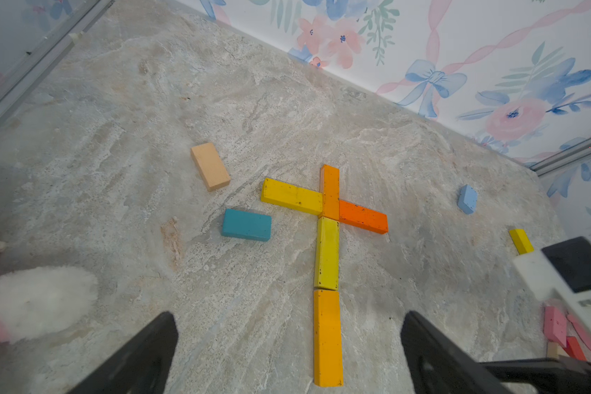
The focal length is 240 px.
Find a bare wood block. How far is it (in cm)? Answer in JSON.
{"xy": [214, 174], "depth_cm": 30.4}
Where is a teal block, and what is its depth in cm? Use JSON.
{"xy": [250, 225], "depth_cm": 29.2}
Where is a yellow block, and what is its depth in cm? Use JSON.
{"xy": [327, 299], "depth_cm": 29.0}
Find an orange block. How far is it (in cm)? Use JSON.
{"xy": [360, 216], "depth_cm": 36.3}
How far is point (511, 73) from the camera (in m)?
0.519
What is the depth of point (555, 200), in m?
0.685
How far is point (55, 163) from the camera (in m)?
0.256
